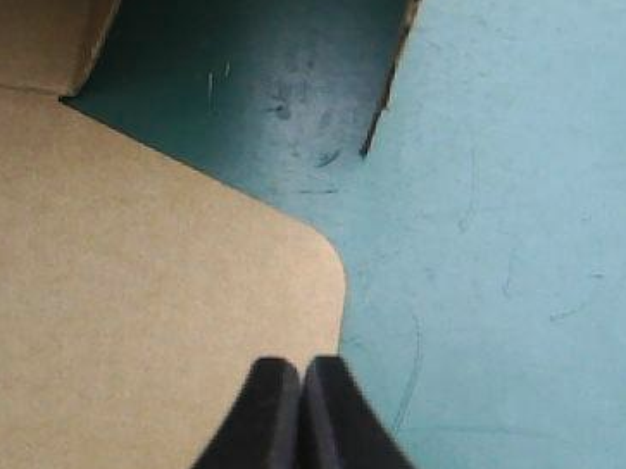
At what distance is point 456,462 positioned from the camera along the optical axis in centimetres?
25.2

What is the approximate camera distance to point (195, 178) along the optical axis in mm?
261

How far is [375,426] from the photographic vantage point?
0.099 m

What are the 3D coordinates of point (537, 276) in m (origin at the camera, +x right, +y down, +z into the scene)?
(0.068, 0.013, 0.262)

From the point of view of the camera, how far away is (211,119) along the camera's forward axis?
0.267 meters

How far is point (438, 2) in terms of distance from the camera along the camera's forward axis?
276mm

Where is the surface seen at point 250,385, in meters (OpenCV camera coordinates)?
(-0.008, 0.019, 0.108)

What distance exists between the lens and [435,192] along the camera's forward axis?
265 mm

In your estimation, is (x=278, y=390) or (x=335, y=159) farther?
(x=335, y=159)

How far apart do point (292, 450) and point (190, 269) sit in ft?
0.540

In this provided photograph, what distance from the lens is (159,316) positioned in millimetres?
253

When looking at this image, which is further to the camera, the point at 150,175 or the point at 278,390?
the point at 150,175

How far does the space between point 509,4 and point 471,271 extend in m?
0.089

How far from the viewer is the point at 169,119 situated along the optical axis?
0.266m

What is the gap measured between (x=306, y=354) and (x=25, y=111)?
0.115 metres

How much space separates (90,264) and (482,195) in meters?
0.122

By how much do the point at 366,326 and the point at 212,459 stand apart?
16.9 cm

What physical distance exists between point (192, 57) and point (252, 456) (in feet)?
0.651

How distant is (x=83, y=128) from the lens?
26.2 centimetres

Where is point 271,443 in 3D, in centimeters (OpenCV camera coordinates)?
(-0.5, 2.3, 9.4)
